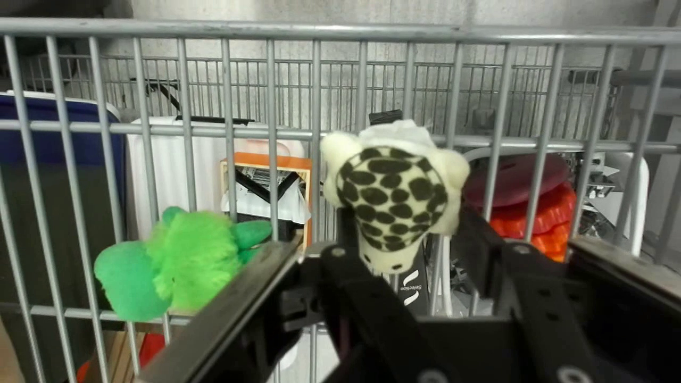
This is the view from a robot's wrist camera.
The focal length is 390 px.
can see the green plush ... yes
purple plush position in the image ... not in frame
